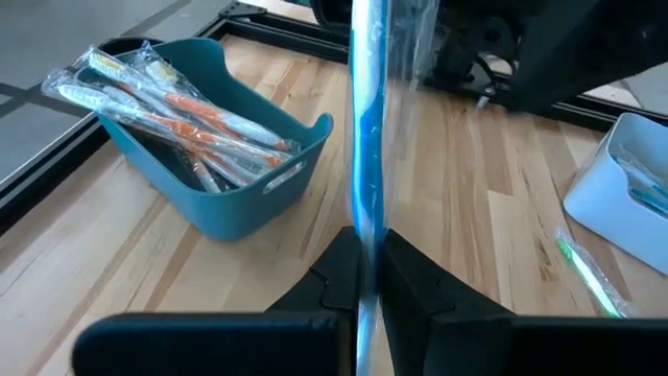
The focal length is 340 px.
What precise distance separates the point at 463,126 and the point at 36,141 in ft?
5.614

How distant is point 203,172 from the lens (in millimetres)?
301

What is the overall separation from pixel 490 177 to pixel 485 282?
0.151m

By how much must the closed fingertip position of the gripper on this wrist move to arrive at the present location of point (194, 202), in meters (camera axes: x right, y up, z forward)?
(-0.109, 0.011, 0.127)

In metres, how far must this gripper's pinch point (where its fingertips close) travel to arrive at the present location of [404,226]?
0.232

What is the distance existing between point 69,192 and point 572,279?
47.3 centimetres

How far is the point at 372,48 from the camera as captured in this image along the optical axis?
0.090 m

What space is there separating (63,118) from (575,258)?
1932 millimetres

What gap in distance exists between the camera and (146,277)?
25.9 cm

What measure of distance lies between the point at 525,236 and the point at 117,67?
0.419 metres

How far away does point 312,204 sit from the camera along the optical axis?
1.095ft

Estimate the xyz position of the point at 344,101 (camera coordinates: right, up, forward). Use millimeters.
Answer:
(12, 122, 465)

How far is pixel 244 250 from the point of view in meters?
0.288

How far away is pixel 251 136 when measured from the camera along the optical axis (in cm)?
30.7

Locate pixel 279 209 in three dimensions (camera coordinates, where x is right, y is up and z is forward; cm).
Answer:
(-5.2, -1.7, 30.9)

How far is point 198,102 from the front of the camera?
0.991 ft

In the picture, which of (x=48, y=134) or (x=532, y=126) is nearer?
(x=532, y=126)

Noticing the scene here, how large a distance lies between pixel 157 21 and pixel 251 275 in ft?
8.631

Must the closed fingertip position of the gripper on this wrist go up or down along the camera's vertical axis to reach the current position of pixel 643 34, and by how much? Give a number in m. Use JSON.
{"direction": "up", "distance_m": 0.071}

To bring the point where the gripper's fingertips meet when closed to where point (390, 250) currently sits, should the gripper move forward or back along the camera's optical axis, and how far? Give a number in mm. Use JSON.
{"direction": "back", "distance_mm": 23}

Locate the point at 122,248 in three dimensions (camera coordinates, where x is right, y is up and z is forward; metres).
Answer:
(-0.173, -0.046, 0.271)

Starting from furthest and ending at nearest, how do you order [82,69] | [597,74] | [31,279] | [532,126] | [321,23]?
[532,126], [82,69], [31,279], [321,23], [597,74]

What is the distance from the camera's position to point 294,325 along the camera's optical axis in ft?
0.113

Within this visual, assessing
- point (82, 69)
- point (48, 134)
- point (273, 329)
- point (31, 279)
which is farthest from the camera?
point (48, 134)

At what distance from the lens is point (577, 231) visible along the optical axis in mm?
368

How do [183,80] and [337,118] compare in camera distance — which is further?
[337,118]

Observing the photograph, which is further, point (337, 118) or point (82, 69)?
point (337, 118)
